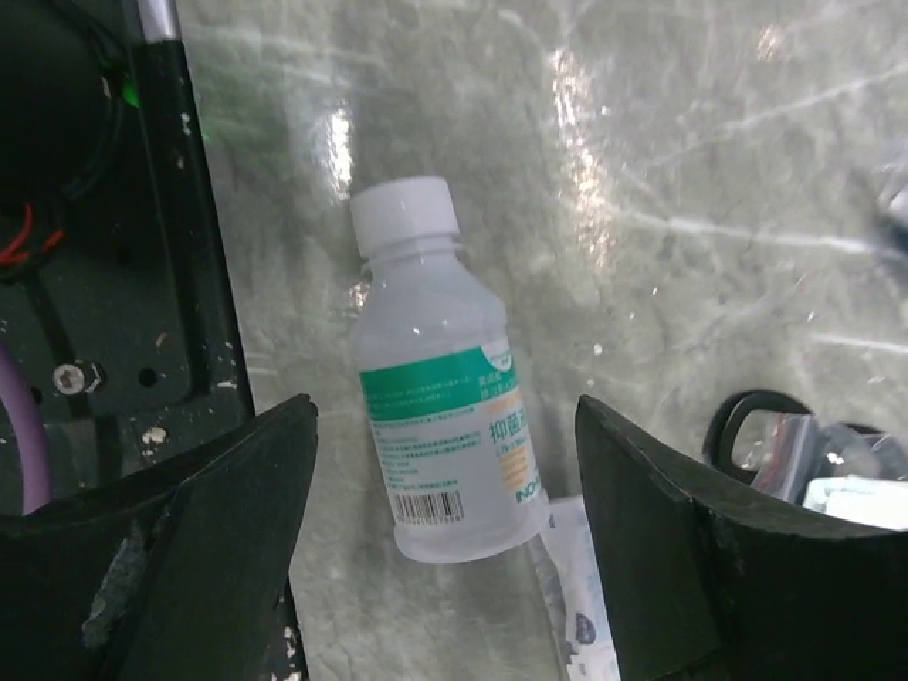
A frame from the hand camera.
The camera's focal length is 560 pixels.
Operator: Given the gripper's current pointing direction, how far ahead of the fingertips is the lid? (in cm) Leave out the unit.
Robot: 3.7
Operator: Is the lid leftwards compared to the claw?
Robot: yes
